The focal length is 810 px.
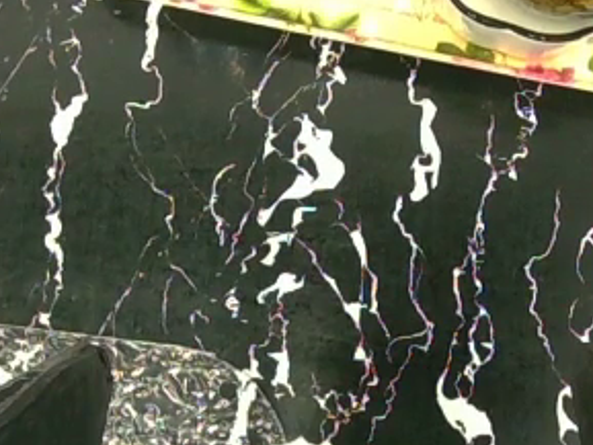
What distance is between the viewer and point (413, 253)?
0.38 meters

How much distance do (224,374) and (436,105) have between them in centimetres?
16.5

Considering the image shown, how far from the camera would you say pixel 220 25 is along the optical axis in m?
0.42

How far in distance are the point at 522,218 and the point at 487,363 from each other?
72mm

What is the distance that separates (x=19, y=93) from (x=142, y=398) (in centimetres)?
16.6

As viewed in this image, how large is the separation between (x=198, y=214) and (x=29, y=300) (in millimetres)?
88

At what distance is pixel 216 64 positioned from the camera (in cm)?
41.0

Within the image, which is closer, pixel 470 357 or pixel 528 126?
pixel 470 357

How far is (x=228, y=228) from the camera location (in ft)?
1.27

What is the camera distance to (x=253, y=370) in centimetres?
37.0

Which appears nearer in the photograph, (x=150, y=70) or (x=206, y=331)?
(x=206, y=331)

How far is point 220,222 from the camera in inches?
15.32

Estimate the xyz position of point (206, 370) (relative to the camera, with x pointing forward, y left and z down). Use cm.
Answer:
(37.1, 4.1, 6.8)

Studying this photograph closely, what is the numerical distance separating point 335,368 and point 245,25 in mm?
178

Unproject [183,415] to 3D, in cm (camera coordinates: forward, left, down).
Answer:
(36.6, 5.1, 8.8)

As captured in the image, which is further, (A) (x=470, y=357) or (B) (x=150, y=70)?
(B) (x=150, y=70)

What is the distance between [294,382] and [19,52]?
21.7 centimetres

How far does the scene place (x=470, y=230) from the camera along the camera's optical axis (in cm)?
37.9

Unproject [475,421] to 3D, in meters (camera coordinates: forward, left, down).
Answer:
(0.357, -0.081, 0.091)

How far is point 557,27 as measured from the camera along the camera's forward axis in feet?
1.15

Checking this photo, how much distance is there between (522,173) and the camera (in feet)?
1.26
